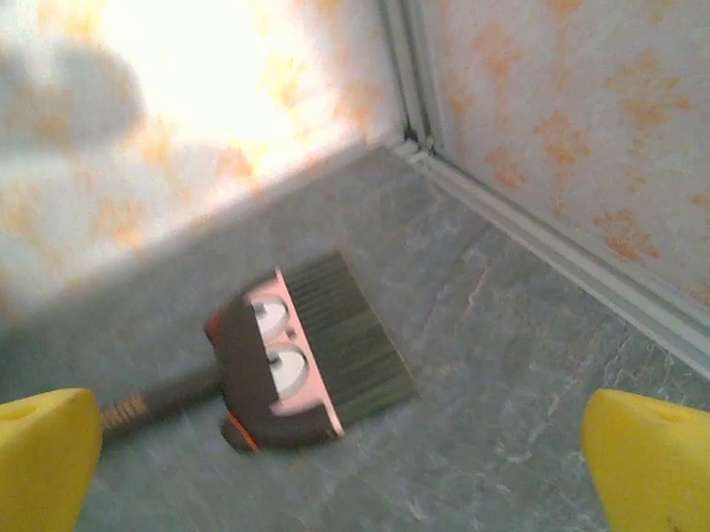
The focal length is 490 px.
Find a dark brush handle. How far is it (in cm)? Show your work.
Position in the image: (166, 399)
Endpoints: (152, 387), (165, 416)
Apparent size = sqrt((165 - 152)^2 + (416 - 387)^2) = 32 px
Actual size ≈ 2.2 cm
Distance from the camera = focal length * actual size / apparent size = 490 * 2.2 / 32 = 33.7 cm
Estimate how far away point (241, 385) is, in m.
0.32
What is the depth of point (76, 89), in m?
0.42
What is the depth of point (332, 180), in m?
0.51
